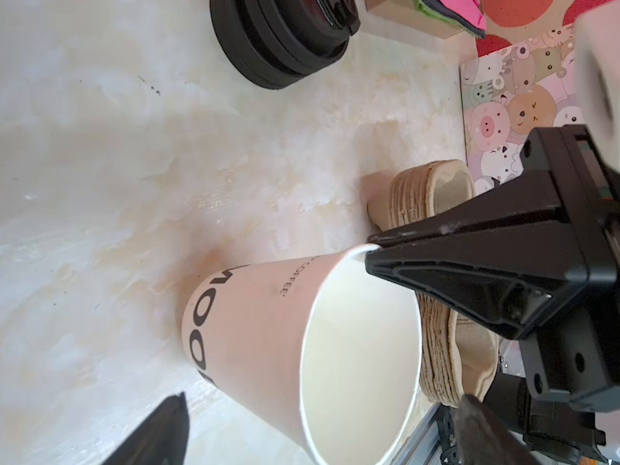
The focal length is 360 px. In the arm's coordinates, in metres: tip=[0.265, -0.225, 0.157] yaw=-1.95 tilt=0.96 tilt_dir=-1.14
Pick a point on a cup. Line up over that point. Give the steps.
Cup: pixel (302, 335)
Where the gripper would land: (127, 341)
Error right in the picture ≈ 0.018 m
Error up in the picture ≈ 0.014 m
Picture right, in the arm's axes = (cos(yaw), sin(yaw)) = (cos(-1.95), sin(-1.95)) = (-0.370, -0.929)
Picture up, in the arm's axes = (-sin(yaw), cos(yaw)) = (0.929, -0.370)
Move = error right · picture right + error up · picture up = 0.018 · (-0.370, -0.929) + 0.014 · (0.929, -0.370) = (0.006, -0.022) m
Goal = tip + move = (0.265, -0.225) + (0.006, -0.022) = (0.271, -0.247) m
Length of the move = √(0.006² + (-0.022)²) = 0.023 m
Lined up already (within 0.02 m)? 0.023 ≥ 0.02, so no
